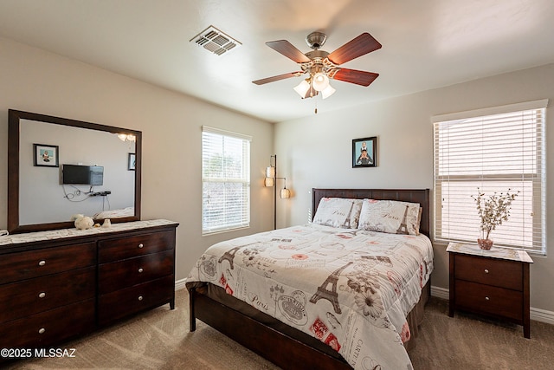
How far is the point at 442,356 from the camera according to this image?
200 cm

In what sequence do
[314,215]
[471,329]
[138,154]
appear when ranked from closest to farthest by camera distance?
[471,329] → [138,154] → [314,215]

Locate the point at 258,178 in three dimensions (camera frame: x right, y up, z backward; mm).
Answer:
(-339, 126, -4594)

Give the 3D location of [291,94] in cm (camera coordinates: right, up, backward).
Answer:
(19, 121, -339)

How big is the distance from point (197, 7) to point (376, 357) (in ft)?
8.00

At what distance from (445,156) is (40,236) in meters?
4.24

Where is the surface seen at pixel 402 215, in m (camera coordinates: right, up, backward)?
(1.54, -0.37, -3.10)

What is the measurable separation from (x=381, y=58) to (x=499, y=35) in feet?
2.92

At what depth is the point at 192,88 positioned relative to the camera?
322 centimetres

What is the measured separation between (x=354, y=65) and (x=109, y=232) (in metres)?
2.87

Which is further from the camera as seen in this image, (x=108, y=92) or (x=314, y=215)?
(x=314, y=215)

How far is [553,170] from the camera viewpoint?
2.51m

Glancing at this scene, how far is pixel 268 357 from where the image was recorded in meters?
1.83

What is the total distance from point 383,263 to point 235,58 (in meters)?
2.24

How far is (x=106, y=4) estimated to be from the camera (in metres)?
1.74

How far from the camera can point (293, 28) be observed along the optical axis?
1978mm

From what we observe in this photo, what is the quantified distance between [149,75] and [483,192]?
4.04 meters

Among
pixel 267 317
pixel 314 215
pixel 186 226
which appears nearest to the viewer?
pixel 267 317

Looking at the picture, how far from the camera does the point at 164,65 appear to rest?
260 cm

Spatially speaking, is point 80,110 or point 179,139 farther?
point 179,139

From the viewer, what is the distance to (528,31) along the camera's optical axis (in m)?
2.00

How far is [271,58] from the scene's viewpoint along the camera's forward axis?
8.00 ft
